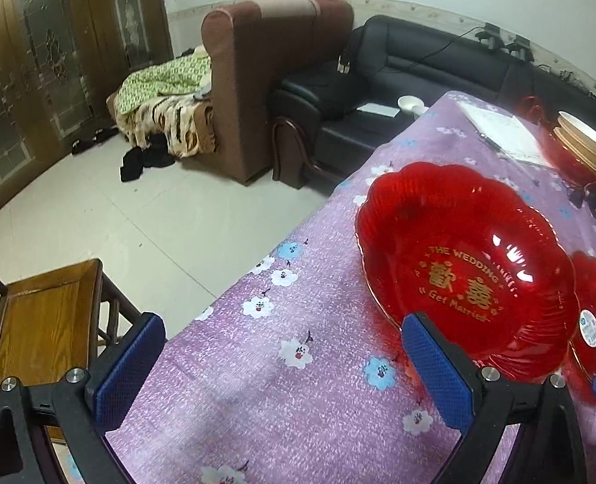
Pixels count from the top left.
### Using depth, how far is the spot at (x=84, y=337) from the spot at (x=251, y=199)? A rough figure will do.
approximately 1101 mm

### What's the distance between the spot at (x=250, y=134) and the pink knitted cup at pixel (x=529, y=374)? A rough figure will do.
pink knitted cup not found

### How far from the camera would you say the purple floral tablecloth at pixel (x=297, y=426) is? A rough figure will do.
approximately 137 mm

